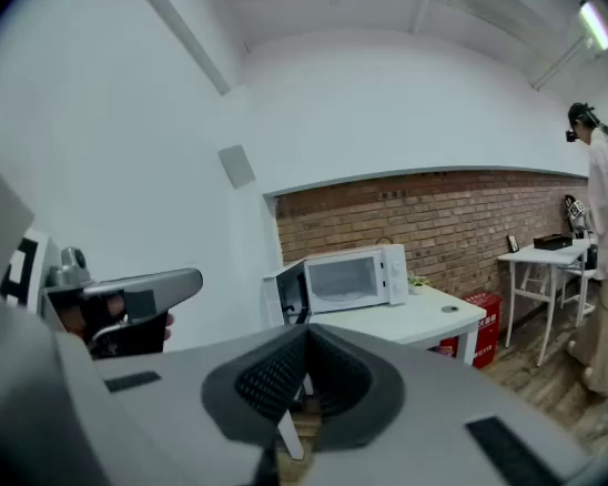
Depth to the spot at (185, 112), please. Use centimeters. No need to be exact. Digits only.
55
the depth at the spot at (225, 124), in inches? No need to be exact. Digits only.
34
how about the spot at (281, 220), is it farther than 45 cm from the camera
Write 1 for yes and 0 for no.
1
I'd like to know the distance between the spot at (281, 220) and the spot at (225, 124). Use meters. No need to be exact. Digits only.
0.73
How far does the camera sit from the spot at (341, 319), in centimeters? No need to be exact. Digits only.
62
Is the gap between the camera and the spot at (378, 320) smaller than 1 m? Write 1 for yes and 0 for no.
1
